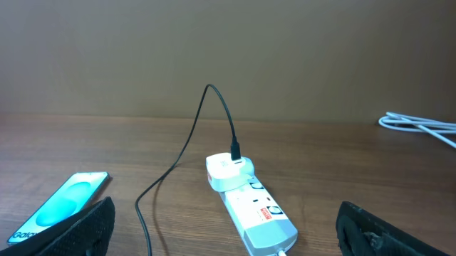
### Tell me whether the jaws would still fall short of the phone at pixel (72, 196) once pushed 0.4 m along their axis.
No

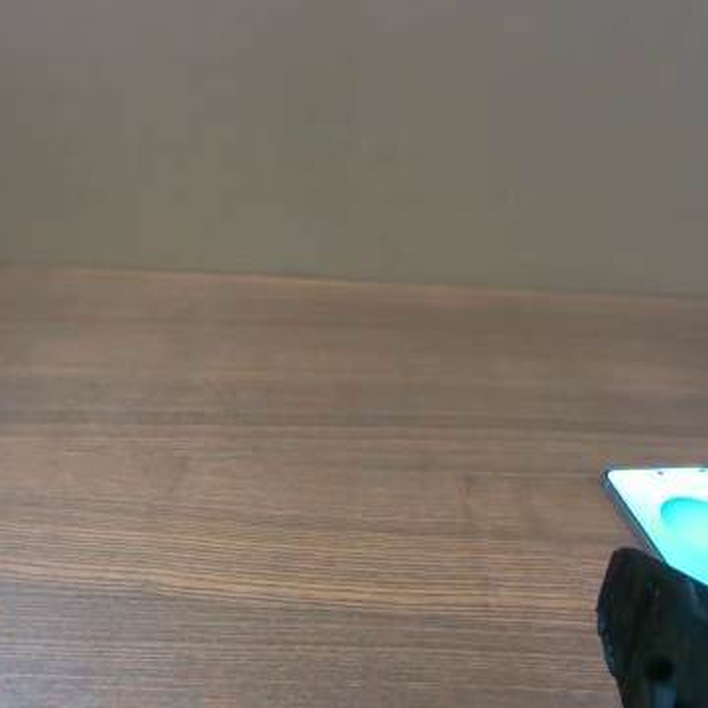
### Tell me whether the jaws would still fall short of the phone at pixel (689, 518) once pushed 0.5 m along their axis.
No

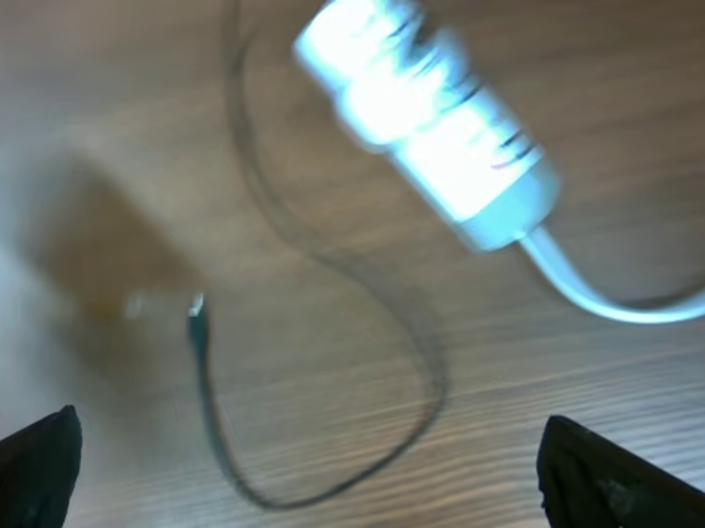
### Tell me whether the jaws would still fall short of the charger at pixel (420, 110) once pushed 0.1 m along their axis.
Yes

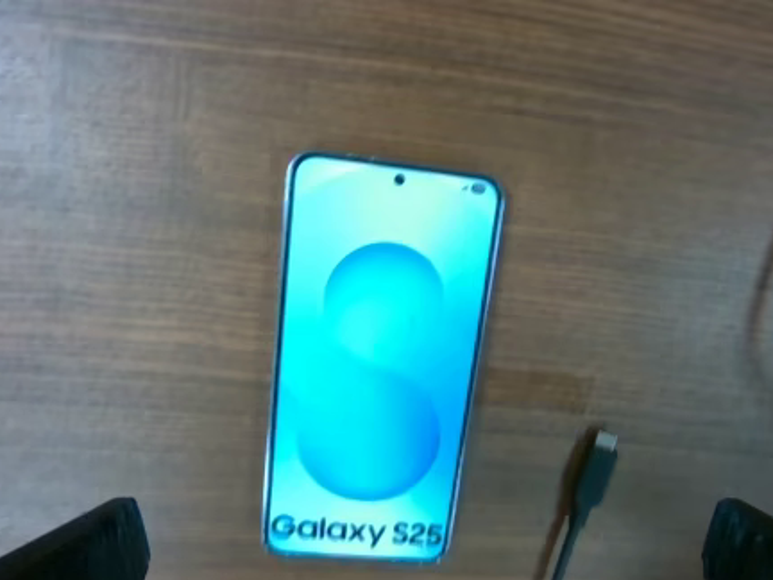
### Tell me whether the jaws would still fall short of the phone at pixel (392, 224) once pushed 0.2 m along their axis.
No

